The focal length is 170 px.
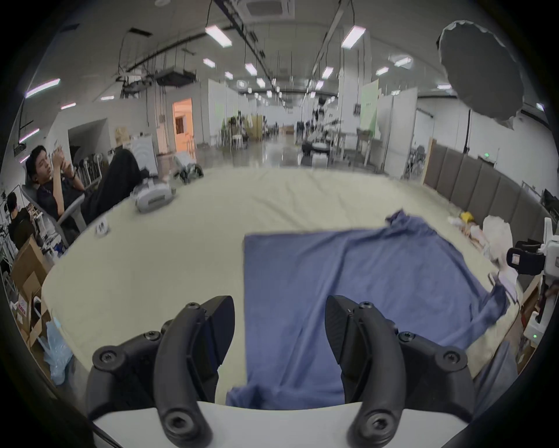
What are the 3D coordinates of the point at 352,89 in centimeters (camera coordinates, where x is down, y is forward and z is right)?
(-452.6, 397.6, 242.9)

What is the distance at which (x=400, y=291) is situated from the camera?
10.45 inches

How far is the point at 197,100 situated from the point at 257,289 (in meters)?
7.501

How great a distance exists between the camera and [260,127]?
603.8 cm

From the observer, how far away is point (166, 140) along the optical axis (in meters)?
5.284

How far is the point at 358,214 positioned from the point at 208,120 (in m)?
6.925

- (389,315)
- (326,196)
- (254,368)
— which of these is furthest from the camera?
(326,196)

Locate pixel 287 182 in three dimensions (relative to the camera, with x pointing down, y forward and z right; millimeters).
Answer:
(-202, 775, 35)

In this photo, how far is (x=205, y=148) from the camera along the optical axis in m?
5.558

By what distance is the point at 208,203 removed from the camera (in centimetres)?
57.3

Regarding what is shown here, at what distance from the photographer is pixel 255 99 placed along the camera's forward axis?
551.7cm

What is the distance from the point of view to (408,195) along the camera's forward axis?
72.5 centimetres

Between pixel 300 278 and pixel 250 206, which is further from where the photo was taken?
pixel 250 206

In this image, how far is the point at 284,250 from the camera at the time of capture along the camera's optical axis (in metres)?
0.375

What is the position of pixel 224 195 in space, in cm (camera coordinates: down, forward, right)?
(-11.5, 63.2, -22.4)

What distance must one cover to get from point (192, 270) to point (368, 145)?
4407mm

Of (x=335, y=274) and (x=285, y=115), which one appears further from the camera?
(x=285, y=115)

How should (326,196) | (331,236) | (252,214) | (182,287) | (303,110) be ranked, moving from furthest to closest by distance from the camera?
1. (303,110)
2. (326,196)
3. (252,214)
4. (331,236)
5. (182,287)

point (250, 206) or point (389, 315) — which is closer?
point (389, 315)

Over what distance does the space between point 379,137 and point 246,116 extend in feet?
17.336

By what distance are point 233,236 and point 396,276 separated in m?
0.409

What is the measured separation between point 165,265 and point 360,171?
11.920 feet

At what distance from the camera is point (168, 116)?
16.115ft
